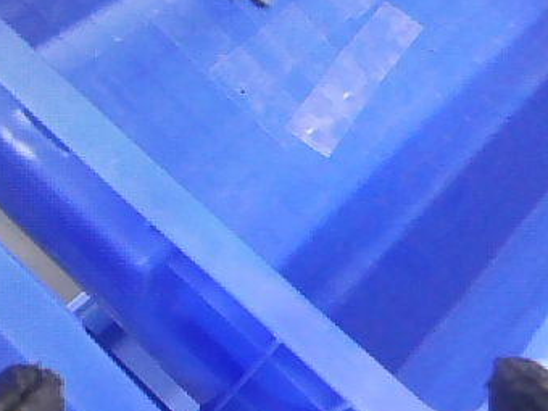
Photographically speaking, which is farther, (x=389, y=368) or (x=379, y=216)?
(x=379, y=216)

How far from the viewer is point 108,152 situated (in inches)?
9.49

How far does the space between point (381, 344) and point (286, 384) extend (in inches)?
6.61

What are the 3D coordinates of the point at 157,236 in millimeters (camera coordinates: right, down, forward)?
(-35, 9, 239)

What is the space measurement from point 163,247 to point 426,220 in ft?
0.840

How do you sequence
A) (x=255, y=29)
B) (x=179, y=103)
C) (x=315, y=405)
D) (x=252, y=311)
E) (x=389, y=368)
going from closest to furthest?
(x=252, y=311) → (x=315, y=405) → (x=389, y=368) → (x=179, y=103) → (x=255, y=29)

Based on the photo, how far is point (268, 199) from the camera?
1.445 ft

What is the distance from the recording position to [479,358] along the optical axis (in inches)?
10.95

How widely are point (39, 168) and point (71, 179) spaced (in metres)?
0.012

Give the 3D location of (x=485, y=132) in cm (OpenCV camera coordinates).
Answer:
(13.4, -4.6, 50.7)

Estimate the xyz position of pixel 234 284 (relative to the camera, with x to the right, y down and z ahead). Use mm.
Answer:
(-12, 23, 234)

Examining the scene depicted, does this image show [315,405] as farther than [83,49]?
No

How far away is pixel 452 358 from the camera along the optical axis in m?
0.324

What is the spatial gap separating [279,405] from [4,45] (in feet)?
0.500

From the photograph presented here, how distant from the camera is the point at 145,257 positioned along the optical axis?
24.1 centimetres

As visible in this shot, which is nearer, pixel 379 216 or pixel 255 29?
pixel 379 216

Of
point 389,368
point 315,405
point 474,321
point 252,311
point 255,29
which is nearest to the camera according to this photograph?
point 252,311

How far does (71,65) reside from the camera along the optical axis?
0.444 metres

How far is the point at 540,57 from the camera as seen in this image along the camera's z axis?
1.802 ft

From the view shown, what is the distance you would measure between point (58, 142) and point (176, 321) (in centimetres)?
8.1

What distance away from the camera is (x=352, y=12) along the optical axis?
1.731 feet

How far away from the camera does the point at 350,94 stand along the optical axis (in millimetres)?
493

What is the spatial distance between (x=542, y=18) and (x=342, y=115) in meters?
0.184
